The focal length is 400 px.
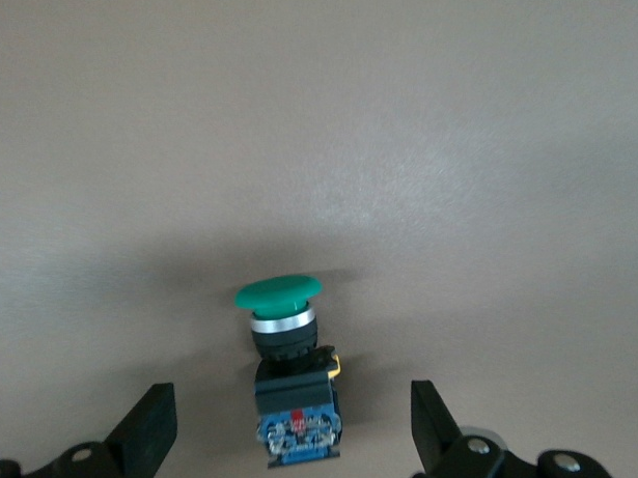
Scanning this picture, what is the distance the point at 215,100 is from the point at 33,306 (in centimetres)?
13.4

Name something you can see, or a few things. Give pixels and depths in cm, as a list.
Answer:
- button (293, 387): 16.2 cm

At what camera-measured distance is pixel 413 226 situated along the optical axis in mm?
194

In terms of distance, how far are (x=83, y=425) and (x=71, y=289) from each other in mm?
68

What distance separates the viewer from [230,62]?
19.1cm

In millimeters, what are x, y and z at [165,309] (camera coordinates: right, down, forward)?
(-75, 34, 195)

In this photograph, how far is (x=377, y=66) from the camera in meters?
0.191

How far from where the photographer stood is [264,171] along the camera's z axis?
0.193 meters

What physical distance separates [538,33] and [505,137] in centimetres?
5.2

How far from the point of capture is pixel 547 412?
0.197m

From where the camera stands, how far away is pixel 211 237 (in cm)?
19.4

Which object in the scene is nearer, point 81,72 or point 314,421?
point 314,421

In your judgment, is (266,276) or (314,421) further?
(266,276)

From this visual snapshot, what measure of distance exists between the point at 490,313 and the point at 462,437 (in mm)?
96

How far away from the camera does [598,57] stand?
191mm

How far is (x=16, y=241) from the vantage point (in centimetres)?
19.3

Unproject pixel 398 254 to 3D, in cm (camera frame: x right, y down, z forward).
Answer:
(3.9, 0.8, 19.4)
